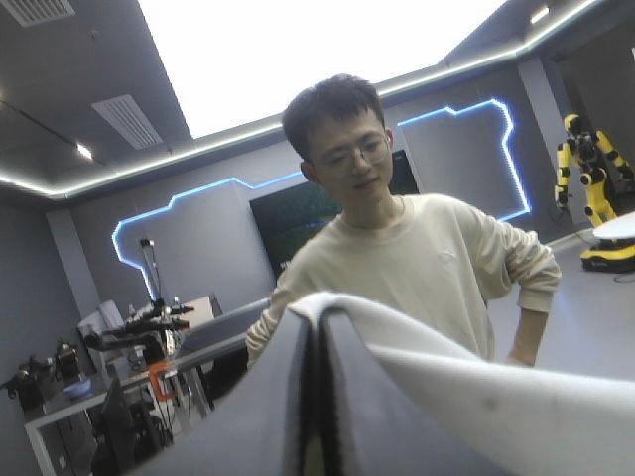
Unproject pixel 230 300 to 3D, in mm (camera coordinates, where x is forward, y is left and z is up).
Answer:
(5268, 888, -940)

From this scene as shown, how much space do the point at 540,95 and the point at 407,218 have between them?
17.109 ft

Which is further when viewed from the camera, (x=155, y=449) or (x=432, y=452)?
(x=155, y=449)

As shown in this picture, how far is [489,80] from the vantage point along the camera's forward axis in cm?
547.7

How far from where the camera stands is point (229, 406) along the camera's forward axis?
0.248ft

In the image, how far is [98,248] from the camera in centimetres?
527.9

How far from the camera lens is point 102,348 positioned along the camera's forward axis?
8.353ft

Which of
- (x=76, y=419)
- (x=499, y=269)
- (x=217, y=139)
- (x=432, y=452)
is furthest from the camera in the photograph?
(x=217, y=139)

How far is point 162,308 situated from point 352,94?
225.9 cm

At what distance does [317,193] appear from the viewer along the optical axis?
5276 mm

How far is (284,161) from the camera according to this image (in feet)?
17.590

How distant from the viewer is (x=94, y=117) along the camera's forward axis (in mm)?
3745

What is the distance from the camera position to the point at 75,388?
265.8 centimetres

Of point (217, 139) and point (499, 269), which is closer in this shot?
point (499, 269)

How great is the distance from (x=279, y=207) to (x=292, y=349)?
516.5 cm

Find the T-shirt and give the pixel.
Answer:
[476,392]

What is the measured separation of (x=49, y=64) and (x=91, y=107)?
0.739 m

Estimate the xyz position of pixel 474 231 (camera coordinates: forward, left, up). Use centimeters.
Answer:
(102.3, -33.5, -3.7)
